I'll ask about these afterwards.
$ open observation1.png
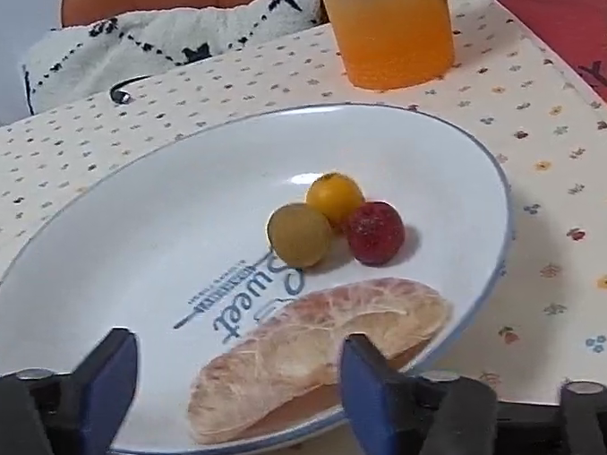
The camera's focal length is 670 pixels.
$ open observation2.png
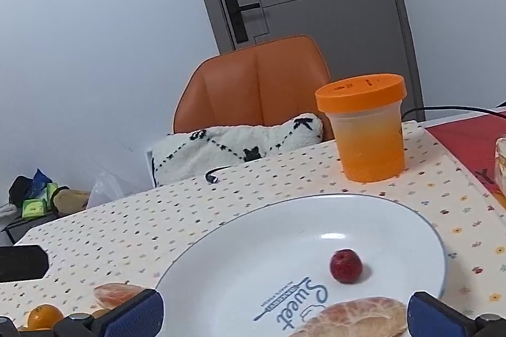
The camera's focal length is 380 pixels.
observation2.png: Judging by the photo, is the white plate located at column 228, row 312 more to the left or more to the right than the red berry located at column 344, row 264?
left
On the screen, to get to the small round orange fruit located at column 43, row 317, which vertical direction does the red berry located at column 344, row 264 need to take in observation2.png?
down
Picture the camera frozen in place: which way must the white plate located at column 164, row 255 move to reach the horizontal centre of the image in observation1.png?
right
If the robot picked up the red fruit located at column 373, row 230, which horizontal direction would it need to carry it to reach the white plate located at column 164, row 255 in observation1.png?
left
